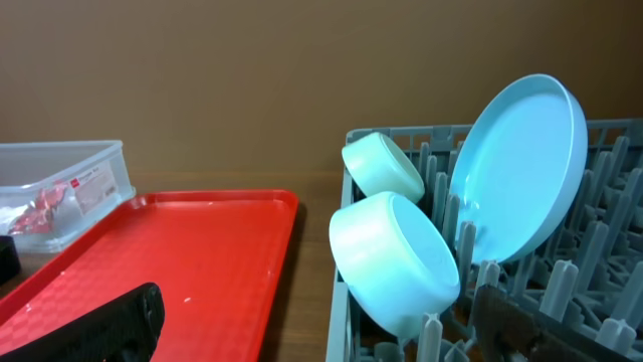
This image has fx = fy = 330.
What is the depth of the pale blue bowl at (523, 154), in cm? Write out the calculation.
Physical span: about 17.3 cm
Edges: (473, 262), (561, 85)
Span in pixels = sqrt((561 - 473)^2 + (262 - 85)^2) = 198 px
Depth = focal length * physical span / span in pixels = 330 * 17.3 / 198 = 28.8 cm
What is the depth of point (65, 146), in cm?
56.8
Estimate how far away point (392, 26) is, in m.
0.517
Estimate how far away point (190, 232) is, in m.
0.469
